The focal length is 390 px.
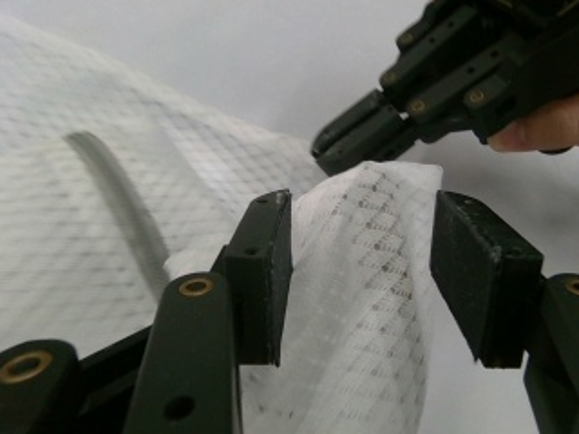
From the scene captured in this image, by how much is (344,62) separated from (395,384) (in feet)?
0.730

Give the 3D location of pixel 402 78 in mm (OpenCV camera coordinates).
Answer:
(50, -61, 168)

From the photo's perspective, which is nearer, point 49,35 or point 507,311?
point 507,311

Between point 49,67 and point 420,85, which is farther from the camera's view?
point 49,67

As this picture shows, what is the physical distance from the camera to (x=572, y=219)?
272 mm

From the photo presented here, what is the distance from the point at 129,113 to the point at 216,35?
0.087 m

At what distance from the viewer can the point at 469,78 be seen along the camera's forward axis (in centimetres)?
14.7

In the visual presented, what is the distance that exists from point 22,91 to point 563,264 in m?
0.328

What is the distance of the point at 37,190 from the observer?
0.547 feet

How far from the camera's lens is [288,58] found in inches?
10.31

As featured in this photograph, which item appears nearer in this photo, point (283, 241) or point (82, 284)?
point (283, 241)

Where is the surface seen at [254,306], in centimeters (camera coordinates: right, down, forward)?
(-0.7, 1.8, 7.9)

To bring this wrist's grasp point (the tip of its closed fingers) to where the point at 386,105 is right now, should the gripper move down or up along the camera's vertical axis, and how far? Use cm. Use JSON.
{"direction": "up", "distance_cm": 5.1}

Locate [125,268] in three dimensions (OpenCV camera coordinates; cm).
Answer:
(-6.5, 2.1, 16.3)

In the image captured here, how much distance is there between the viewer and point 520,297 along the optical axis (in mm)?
72

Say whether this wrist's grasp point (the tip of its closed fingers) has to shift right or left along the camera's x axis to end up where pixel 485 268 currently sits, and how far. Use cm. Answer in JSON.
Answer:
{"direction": "right", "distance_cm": 1.9}

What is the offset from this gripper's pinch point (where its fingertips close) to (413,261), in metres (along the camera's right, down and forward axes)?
(0.020, 0.012, 0.013)

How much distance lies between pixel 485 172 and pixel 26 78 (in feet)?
0.900

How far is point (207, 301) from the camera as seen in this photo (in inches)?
2.72

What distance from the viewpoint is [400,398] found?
0.123m

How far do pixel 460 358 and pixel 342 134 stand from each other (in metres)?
0.128

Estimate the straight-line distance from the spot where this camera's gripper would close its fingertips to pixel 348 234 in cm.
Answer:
1.0

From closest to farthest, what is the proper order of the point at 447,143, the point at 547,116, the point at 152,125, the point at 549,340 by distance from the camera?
the point at 549,340 → the point at 547,116 → the point at 152,125 → the point at 447,143

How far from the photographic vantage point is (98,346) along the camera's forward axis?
0.154m

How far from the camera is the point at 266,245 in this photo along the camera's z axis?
0.081 m

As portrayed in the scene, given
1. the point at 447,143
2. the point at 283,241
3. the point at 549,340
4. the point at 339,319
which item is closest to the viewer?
the point at 549,340

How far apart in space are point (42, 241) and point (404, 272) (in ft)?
0.453
